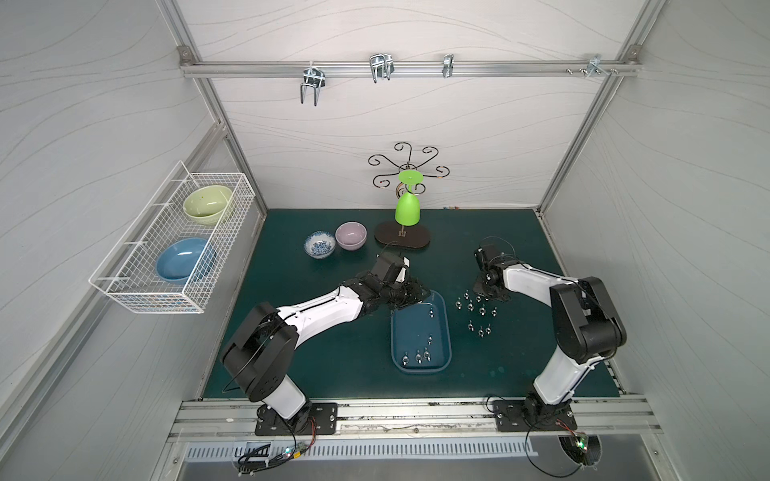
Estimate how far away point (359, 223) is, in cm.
111.2
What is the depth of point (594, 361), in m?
0.524
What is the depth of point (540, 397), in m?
0.656
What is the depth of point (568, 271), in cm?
110.0
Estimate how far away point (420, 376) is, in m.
0.818
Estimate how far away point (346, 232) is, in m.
1.098
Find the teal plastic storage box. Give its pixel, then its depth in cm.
(421, 331), 89.6 cm
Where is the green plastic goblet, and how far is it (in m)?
(408, 205), 0.927 m
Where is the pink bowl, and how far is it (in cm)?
(351, 236), 110.3 cm
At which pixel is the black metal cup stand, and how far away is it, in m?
(406, 231), 1.137 m
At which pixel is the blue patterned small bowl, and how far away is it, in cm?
(318, 245), 110.4 cm
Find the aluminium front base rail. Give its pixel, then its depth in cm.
(477, 415), 77.1 cm
